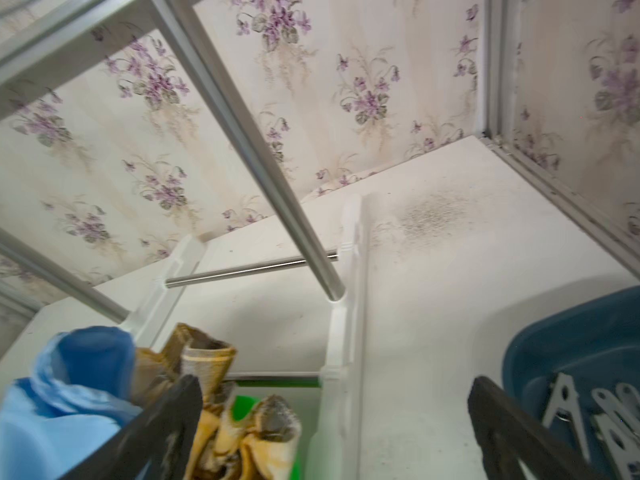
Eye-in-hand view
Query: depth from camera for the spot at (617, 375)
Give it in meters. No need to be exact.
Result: Estimated at 0.21 meters.
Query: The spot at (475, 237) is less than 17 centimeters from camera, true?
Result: no
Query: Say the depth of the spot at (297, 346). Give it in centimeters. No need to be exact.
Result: Roughly 35 centimeters from the viewpoint.
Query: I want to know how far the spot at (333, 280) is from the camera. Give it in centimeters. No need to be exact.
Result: It's roughly 29 centimeters from the lens.
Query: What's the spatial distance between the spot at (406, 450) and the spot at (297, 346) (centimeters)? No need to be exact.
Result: Best guess: 16 centimeters.
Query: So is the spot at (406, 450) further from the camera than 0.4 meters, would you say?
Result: no
